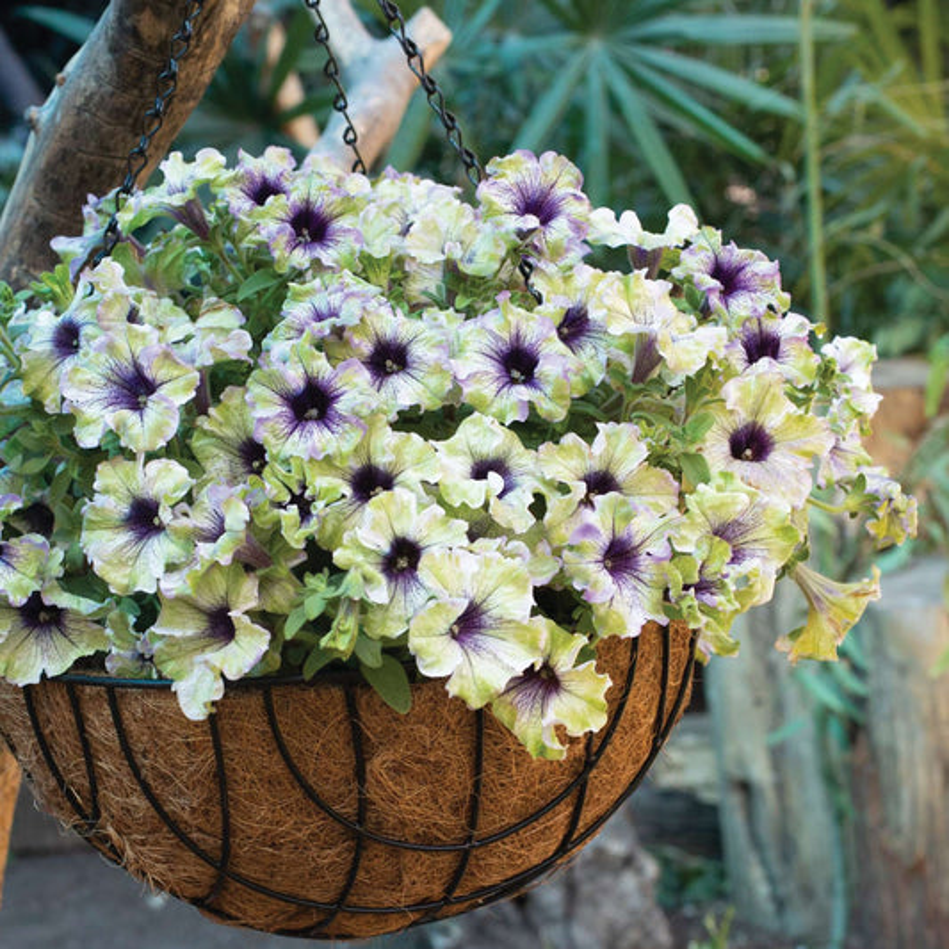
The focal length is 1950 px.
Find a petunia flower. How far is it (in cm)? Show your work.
Location: (209, 636)
Edges: (184, 711), (234, 565)
Span in the image = sqrt((234 - 184)**2 + (711 - 565)**2) = 154 px
True span ~ 7.2 cm
Distance from the camera = focal length * true span / span in the image = 1950 * 7.2 / 154 = 91.2 cm
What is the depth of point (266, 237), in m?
0.968
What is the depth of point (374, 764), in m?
0.931
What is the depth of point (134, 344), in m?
0.934
